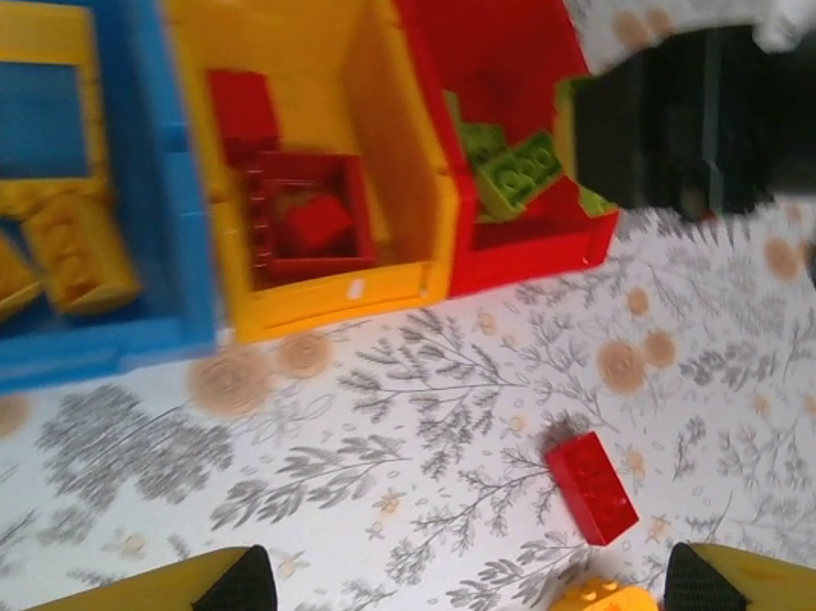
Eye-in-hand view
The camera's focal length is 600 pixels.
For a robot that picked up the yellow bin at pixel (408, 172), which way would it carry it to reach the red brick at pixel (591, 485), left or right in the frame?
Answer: Right.
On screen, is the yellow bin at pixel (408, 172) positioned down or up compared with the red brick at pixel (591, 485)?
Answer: Up.
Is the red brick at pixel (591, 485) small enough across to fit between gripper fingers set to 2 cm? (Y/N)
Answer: N.
